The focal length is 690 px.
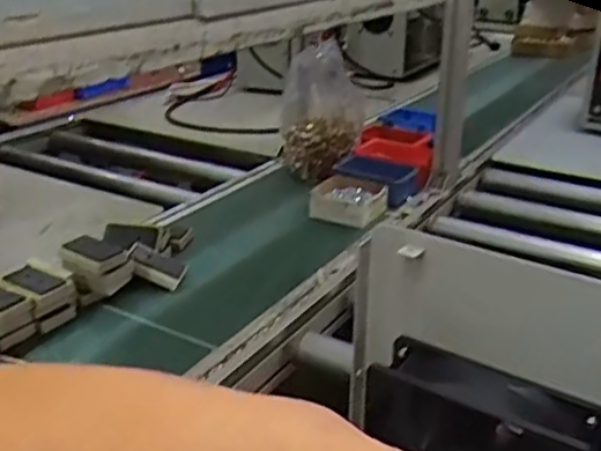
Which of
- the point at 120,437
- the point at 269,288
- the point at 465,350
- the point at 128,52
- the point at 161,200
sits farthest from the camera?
the point at 161,200

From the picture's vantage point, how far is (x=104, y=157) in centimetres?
153.2

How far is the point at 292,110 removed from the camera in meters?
1.31

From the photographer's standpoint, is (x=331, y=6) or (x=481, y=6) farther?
(x=481, y=6)

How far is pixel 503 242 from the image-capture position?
3.770 ft

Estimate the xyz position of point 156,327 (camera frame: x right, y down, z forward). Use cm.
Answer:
(-17.4, 12.4, 83.9)

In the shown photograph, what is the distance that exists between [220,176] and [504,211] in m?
0.57

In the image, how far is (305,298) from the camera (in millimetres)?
919

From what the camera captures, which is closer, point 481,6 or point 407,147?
point 407,147

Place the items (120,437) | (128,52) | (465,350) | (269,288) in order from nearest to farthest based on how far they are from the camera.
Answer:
(120,437), (465,350), (128,52), (269,288)

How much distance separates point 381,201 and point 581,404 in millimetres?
822

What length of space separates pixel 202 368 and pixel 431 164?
2.207ft

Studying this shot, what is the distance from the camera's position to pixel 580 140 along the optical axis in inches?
60.06

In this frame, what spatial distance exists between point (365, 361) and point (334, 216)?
70.8 centimetres

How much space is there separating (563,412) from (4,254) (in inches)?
35.22

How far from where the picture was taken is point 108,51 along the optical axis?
563mm

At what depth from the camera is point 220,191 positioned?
1.28m

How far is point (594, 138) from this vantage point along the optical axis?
1.52m

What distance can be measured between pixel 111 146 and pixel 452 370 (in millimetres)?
1270

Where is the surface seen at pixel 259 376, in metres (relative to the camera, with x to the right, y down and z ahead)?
(-0.050, 0.183, 0.835)

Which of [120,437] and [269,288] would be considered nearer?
[120,437]

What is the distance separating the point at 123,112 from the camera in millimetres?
1712

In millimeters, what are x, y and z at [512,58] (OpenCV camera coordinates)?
(654, -515, 2111)
